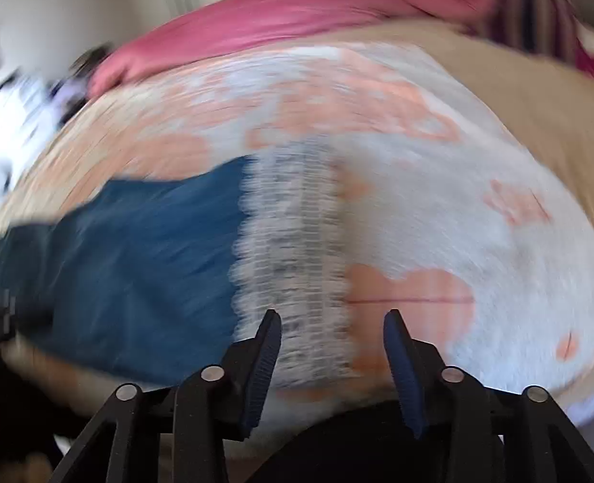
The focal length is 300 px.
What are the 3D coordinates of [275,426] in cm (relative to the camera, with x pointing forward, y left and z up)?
(15.0, 1.5, -10.9)

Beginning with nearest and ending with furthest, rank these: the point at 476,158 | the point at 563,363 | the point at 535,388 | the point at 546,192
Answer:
the point at 535,388 < the point at 563,363 < the point at 546,192 < the point at 476,158

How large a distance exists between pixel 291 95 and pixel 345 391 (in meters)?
0.396

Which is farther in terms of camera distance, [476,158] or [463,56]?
[463,56]

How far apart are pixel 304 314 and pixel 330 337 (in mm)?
21

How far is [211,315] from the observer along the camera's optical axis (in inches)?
7.41

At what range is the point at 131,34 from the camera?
2288 mm

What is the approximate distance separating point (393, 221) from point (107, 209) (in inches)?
12.34

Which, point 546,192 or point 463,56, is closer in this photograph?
point 546,192

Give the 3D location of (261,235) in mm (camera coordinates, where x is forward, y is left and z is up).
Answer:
(205, 25, 5)

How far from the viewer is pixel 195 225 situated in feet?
0.788

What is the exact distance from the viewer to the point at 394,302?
17.0 centimetres

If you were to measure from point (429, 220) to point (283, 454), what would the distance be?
18.6cm

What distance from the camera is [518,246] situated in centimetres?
17.1

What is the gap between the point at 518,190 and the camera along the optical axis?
202 millimetres

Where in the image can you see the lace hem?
(291, 254)

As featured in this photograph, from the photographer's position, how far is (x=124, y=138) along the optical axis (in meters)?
0.467

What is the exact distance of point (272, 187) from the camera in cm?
22.3

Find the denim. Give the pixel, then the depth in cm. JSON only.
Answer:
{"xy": [138, 273], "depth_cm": 22.7}
